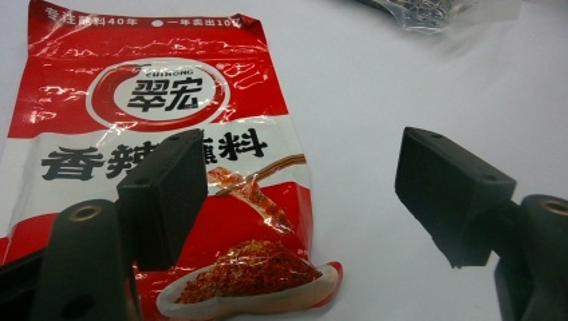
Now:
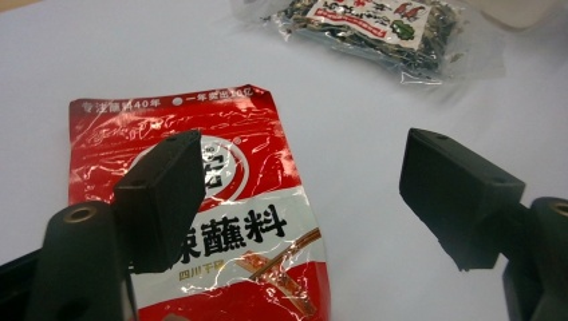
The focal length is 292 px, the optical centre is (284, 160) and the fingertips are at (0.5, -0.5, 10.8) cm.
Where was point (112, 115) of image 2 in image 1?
[81, 27]
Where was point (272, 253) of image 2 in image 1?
[247, 171]
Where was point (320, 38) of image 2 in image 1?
out of view
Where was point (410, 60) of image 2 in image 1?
[414, 5]
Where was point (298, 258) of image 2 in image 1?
[276, 177]
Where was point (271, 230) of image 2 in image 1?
[248, 151]
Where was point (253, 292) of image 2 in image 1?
[221, 207]
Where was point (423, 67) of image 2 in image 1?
[429, 13]
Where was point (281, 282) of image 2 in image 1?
[254, 199]
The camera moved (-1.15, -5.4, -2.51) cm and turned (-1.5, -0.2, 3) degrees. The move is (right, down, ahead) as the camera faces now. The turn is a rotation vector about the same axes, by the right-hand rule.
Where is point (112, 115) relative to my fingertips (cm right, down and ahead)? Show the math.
In image 1: (81, 27)
Lens distortion: small
Without the rotation = (81, 27) rotated by (1.5, 0.2, -3) degrees = (73, 29)
Shift in y = 29 − 115 = -86 px
Pixels from centre = 29 − 160 = -131 px
Depth = (focal length × move down − pixels from centre × move ahead) / shift = (292 × (-5.4) − (-131) × (-2.51)) / (-86) = (-1576.8 − 328.81) / (-86) = -1905.61 / (-86) = 22.2 cm
Right of the camera = (x − centre x) × depth / focal length = (112 − 284) × 22.2 / 292 = -13.1 cm
Down from the camera = (y − centre y) × depth / focal length = (115 − 160) × 22.2 / 292 = -3.4 cm
From the fingertips = (right, down, depth) − fingertips = (-13.1, -3.4, 22.2) − (0.5, -0.5, 10.8) = (-13.6, -2.9, 11.4) cm
Between the fingers? no
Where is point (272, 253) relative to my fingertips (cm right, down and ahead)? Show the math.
In image 1: (247, 171)
Lens distortion: small
Without the rotation = (247, 171) rotated by (1.5, 0.2, -3) degrees = (248, 165)
Shift in y = 165 − 253 = -88 px
Pixels from centre = 165 − 160 = 5 px
Depth = (focal length × move down − pixels from centre × move ahead) / shift = (292 × (-5.4) − 5 × (-2.51)) / (-88) = (-1576.8 − (-12.55)) / (-88) = -1564.25 / (-88) = 17.8 cm
Right of the camera = (x − centre x) × depth / focal length = (272 − 284) × 17.8 / 292 = -0.7 cm
Down from the camera = (y − centre y) × depth / focal length = (253 − 160) × 17.8 / 292 = 5.7 cm
From the fingertips = (right, down, depth) − fingertips = (-0.7, 5.7, 17.8) − (0.5, -0.5, 10.8) = (-1.2, 6.2, 7.0) cm
Between the fingers? no
